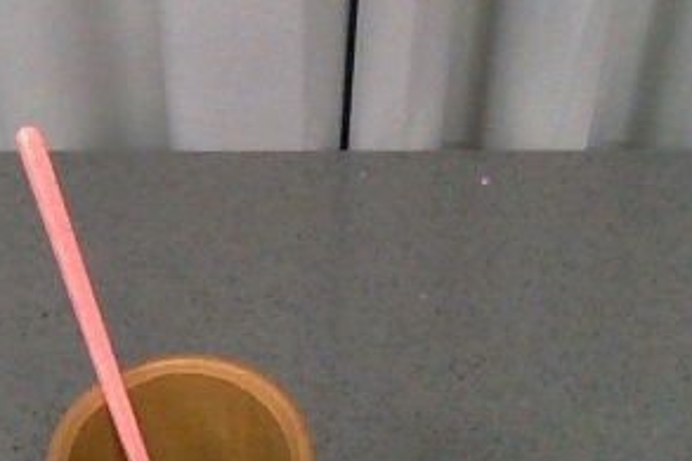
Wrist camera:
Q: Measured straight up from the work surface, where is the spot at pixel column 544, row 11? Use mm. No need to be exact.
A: ~100 mm
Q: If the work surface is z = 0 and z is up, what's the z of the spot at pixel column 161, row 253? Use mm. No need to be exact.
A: ~0 mm
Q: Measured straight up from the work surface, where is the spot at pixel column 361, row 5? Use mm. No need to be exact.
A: ~106 mm
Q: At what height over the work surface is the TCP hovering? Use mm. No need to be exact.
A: ~290 mm
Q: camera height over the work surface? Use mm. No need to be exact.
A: ~360 mm
